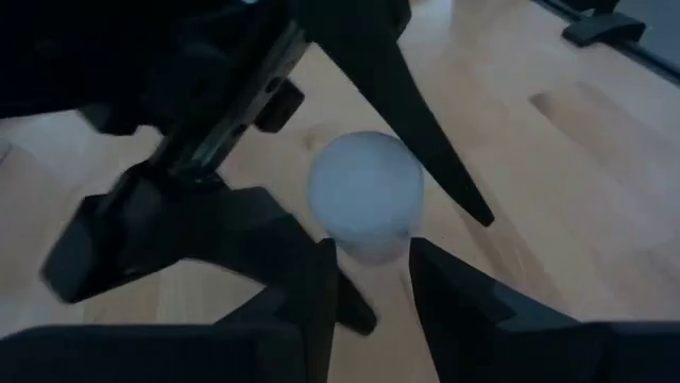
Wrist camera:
camera range to the point at 553,157 (cm)	22.2
point-to-point distance the point at 339,131–the point at 546,307 (cm)	23.2
estimated depth of the point at 527,146 (cm)	23.3
